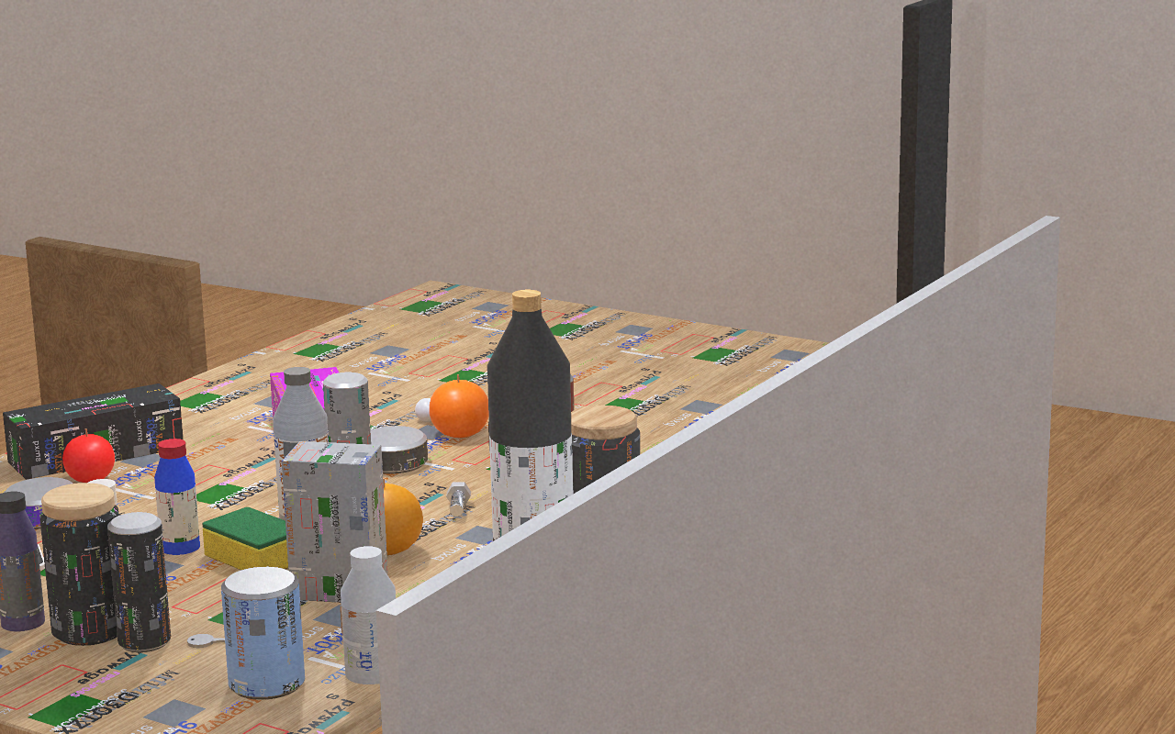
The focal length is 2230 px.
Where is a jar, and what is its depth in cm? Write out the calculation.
Pixel: (79, 562)
Edges: (79, 483), (79, 645)
Apparent size = 645 - 483 = 162 px
Physical size ≈ 16.3 cm
Distance = focal length * physical size / apparent size = 2230 * 16.3 / 162 = 224.4 cm
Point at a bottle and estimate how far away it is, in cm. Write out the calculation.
Pixel: (361, 613)
Edges: (368, 546), (368, 683)
Apparent size = 683 - 546 = 137 px
Physical size ≈ 13.5 cm
Distance = focal length * physical size / apparent size = 2230 * 13.5 / 137 = 219.7 cm
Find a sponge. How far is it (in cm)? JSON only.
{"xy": [246, 539], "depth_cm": 242.1}
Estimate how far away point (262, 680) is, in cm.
212.9
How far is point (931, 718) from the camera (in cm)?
283.7
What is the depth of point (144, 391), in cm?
283.1
